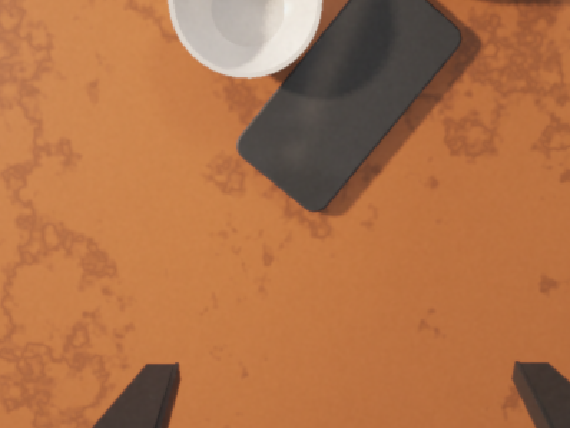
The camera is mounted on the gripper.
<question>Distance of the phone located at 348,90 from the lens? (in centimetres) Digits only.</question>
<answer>37.8</answer>
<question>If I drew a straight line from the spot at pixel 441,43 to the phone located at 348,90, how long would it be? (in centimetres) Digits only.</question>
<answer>6.8</answer>
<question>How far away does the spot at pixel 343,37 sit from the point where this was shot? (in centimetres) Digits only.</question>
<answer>37.3</answer>
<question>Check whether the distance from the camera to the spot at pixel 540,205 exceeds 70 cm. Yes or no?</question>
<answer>no</answer>
